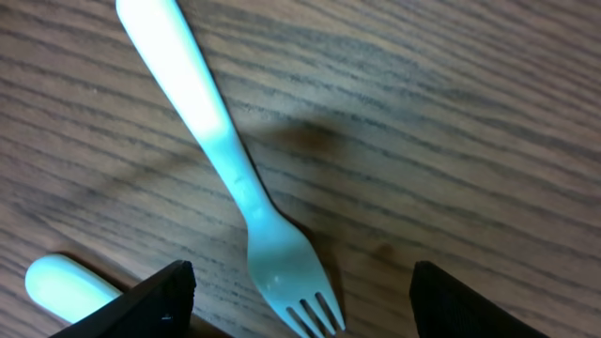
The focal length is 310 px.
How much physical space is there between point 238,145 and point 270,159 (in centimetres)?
1.4

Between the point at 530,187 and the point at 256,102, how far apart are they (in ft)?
0.365

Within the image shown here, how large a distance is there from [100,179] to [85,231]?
2.3 centimetres

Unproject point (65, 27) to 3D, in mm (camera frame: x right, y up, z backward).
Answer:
(-94, 57, -122)

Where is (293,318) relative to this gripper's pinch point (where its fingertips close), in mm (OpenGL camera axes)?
(-2, -23, -22)

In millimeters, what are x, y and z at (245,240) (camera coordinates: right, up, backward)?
(-21, -30, -124)

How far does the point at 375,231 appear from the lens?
12.1 centimetres

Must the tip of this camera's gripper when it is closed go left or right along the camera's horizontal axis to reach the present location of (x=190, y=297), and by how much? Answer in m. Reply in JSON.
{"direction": "left", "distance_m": 0.033}

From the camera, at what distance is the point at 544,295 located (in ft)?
0.391

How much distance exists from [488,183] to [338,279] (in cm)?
7.0

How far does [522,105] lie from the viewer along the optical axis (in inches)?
4.53

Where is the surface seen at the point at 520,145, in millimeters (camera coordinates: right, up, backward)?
(86, 8, -116)

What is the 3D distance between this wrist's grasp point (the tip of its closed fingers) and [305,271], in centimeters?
1.8

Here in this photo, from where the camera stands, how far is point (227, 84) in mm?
120

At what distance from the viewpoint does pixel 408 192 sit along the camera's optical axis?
11.9 centimetres

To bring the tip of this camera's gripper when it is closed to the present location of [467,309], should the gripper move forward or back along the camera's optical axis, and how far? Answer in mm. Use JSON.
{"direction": "back", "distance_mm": 31}

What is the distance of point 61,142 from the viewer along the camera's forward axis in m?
0.125

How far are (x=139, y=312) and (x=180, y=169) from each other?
66 millimetres

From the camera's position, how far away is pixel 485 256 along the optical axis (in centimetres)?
11.9

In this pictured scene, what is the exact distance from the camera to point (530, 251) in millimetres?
118

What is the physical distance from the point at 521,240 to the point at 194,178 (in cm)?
13.2

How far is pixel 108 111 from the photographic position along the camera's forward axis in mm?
123
